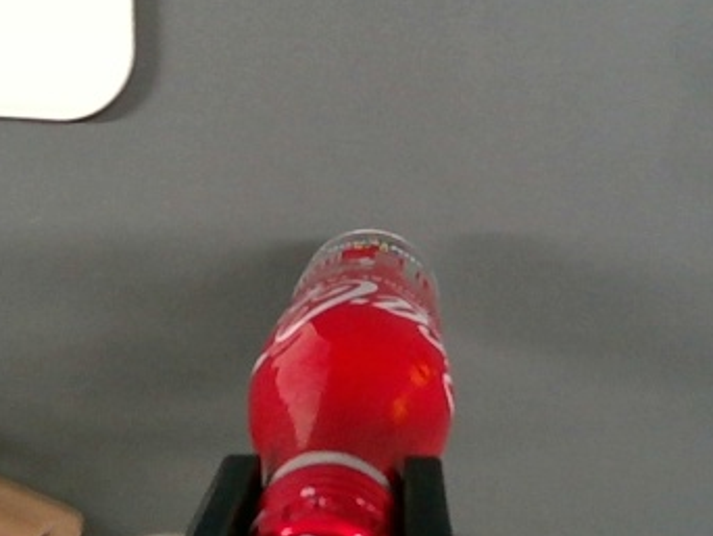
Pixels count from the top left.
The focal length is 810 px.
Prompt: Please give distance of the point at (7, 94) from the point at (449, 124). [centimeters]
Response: That's roughly 20.3 cm.

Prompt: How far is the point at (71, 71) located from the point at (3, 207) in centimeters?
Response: I'd say 7.7 cm.

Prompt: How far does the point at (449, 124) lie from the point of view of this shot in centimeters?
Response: The point at (449, 124) sits about 36.4 cm away.

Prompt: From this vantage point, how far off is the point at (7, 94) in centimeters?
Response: Close to 36.7 cm.

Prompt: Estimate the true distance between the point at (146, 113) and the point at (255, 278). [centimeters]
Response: It's about 9.3 cm.

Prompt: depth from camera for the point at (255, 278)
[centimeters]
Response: Estimated at 39.1 cm.

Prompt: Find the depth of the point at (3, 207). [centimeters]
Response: Approximately 38.7 cm.

